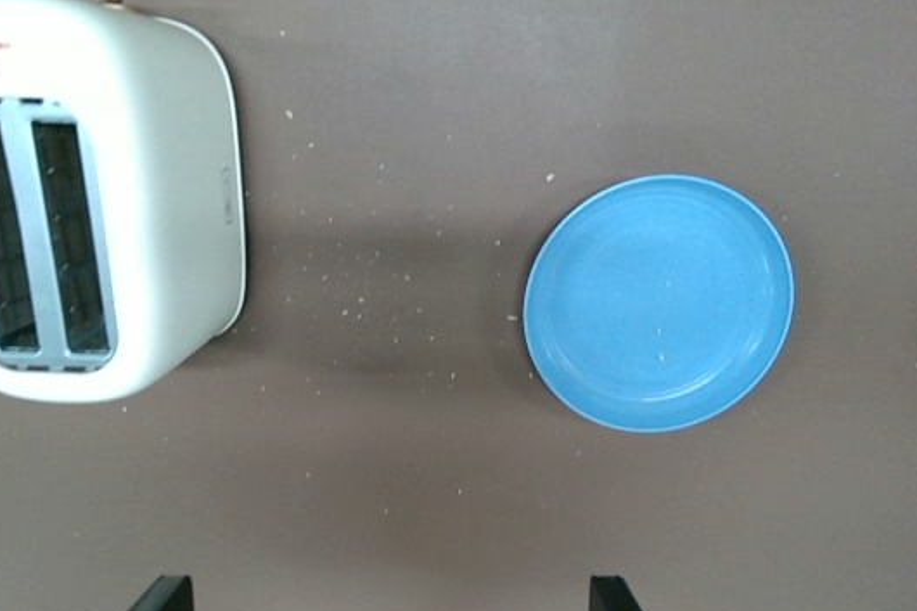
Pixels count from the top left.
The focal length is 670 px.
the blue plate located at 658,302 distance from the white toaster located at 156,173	359 millimeters
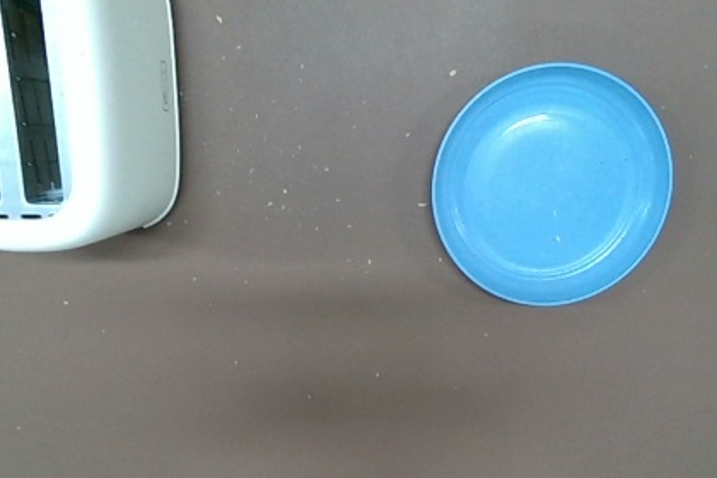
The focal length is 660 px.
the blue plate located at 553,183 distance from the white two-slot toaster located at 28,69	404 millimeters
